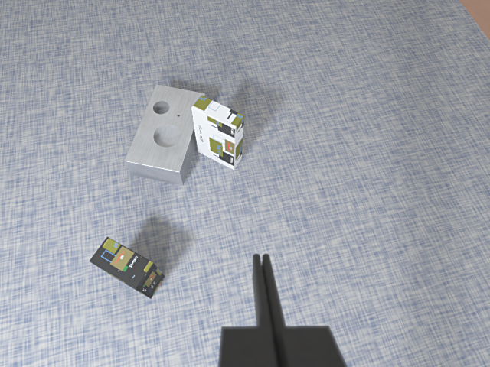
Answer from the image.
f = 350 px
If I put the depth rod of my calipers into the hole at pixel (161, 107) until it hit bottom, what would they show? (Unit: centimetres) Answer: 2.0 cm
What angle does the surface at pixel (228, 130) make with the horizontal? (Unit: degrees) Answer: 89 degrees
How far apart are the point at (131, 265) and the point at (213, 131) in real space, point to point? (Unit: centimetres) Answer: 20.4 cm
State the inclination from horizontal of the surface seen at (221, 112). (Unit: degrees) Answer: 0 degrees
